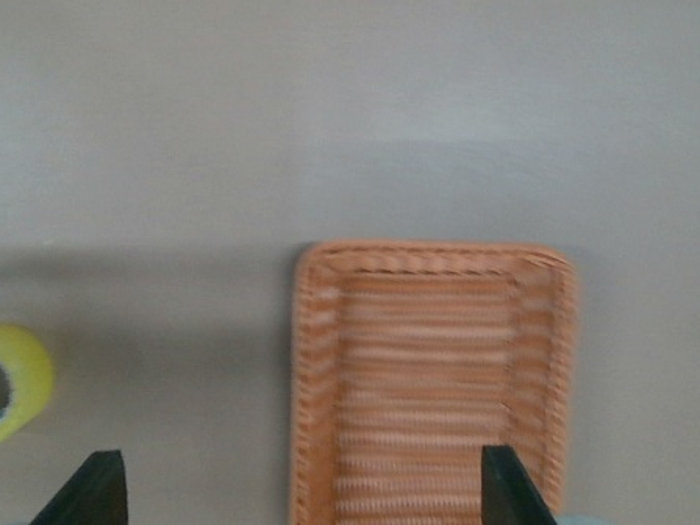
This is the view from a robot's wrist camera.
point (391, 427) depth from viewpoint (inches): 23.7
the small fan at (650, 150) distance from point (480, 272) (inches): no small fan visible
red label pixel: no red label visible
